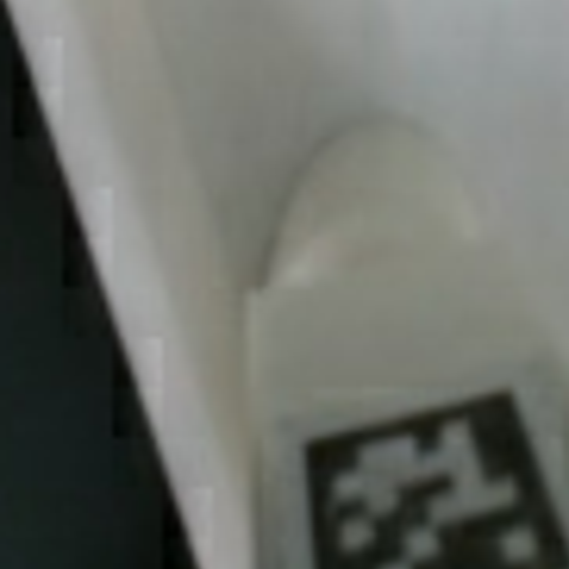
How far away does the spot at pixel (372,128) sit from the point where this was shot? 14 centimetres.
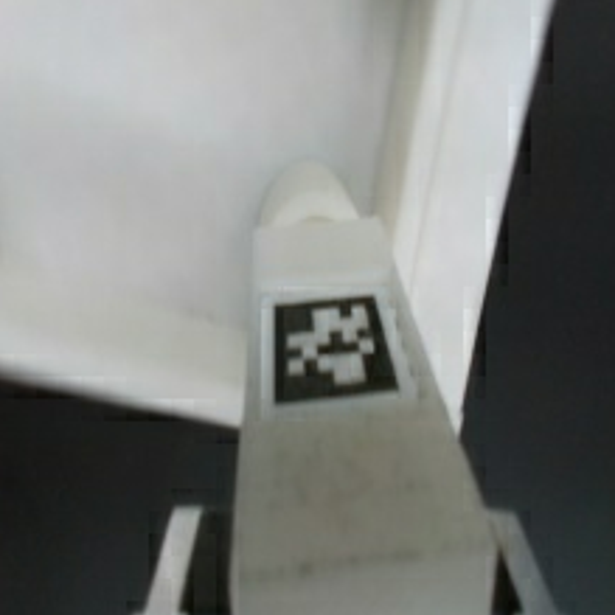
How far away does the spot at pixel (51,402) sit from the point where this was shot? 15 centimetres.
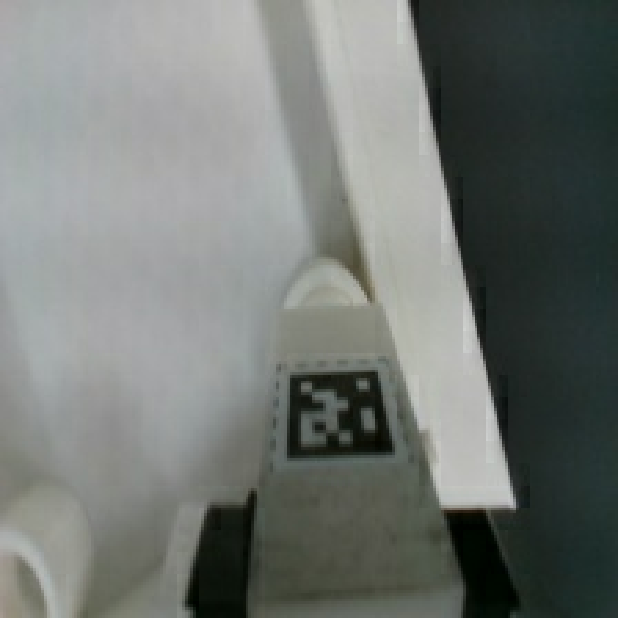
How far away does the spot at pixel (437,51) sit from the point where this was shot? 16 centimetres.
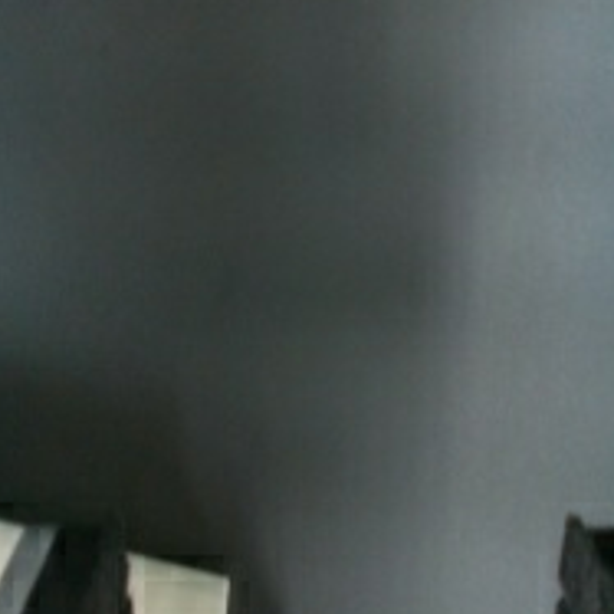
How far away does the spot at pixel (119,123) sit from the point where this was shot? 13 centimetres.
